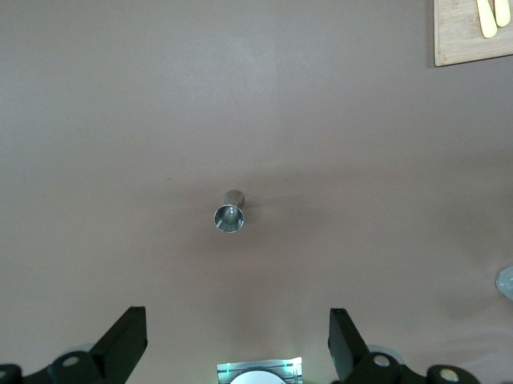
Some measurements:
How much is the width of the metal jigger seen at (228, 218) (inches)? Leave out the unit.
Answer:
1.7
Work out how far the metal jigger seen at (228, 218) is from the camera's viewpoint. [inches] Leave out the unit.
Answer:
21.2
